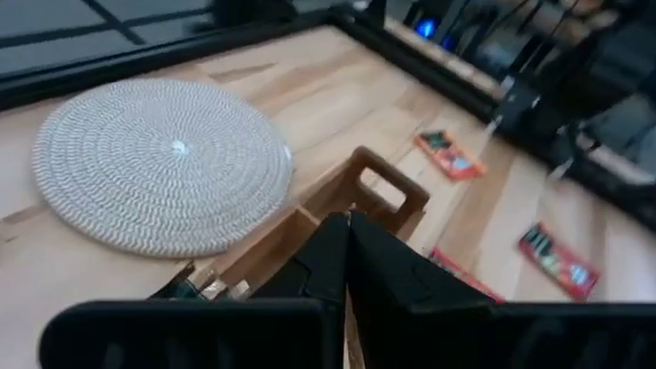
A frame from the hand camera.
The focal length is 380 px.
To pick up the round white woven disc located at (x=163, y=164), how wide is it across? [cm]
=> roughly 18.7 centimeters
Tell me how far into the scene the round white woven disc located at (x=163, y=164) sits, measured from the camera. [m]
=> roughly 0.292 meters
